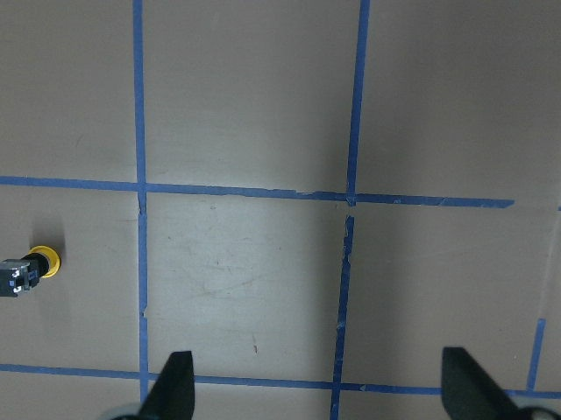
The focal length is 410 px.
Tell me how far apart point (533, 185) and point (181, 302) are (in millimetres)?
436

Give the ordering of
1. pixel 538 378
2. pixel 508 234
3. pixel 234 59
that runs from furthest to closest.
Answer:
1. pixel 538 378
2. pixel 508 234
3. pixel 234 59

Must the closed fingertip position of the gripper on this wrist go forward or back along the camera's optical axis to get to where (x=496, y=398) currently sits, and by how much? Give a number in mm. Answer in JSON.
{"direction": "back", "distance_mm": 49}

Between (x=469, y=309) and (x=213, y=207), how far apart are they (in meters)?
0.331

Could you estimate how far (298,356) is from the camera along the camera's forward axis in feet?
1.659

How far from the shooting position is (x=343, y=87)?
1.473 ft

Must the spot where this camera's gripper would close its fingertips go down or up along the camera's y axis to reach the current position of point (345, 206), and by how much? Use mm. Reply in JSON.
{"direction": "up", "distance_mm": 63}

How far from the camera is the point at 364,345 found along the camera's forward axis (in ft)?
1.646

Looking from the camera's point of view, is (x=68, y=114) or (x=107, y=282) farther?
(x=107, y=282)

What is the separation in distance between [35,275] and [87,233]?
70 mm

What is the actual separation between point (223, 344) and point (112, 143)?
0.274 m

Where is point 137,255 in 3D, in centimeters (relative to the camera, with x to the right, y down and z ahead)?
(-17.4, 5.3, 48.6)

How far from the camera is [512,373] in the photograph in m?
0.505

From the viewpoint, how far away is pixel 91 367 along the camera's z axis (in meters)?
0.512

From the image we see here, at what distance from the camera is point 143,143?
463 millimetres

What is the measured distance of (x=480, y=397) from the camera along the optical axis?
0.378 feet

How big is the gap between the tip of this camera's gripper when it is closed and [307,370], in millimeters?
377

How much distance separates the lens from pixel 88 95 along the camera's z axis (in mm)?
455

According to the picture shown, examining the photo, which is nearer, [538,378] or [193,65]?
[193,65]

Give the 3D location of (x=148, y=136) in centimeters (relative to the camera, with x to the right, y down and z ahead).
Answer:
(-15.3, -8.5, 46.2)

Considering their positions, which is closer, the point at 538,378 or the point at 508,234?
the point at 508,234

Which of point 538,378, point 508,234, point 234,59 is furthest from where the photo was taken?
point 538,378

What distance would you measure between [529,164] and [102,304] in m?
0.529

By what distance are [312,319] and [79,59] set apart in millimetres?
401

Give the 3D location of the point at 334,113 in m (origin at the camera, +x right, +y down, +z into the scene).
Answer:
(0.057, -0.110, 0.454)

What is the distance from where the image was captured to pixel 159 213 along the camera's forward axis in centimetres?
47.7

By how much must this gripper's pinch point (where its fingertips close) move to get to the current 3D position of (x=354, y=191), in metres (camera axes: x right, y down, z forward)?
(0.070, -0.081, 0.309)
